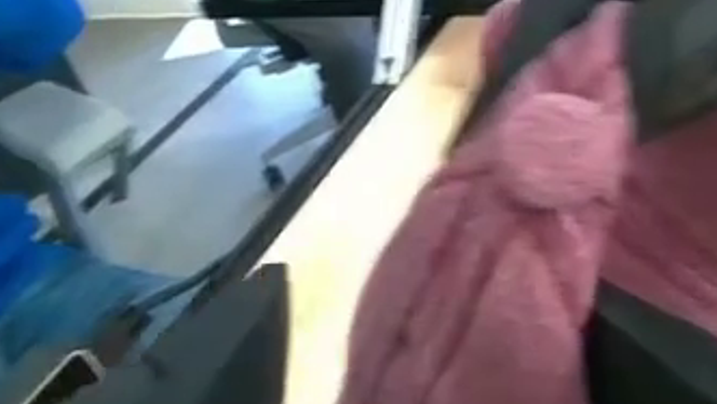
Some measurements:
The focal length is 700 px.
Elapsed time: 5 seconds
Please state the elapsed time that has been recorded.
5 seconds
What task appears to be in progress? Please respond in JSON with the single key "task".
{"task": "handling a piece of pink fabric"}
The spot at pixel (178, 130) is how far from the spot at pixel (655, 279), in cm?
The Euclidean distance from the spot at pixel (655, 279) to the spot at pixel (178, 130) measures 232.3 cm.
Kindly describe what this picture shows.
The picture shows gathered pink fabric in the foreground next to a brightly lit surface with a dark edge, with a pale floor, furniture and blue material visible to the left.
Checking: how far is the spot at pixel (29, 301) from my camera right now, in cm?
The spot at pixel (29, 301) has a depth from the camera of 65.6 cm.
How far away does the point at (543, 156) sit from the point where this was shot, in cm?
Judging by eye, the point at (543, 156) is 9.2 cm from the camera.
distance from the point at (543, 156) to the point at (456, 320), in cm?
Between the point at (543, 156) and the point at (456, 320), the distance is 2.4 cm.
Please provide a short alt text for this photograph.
A blurred close-up of bunched pink fabric beside a light-coloured work surface.
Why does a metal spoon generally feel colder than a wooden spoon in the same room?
Metal conducts heat away from the hand more quickly than wood does.
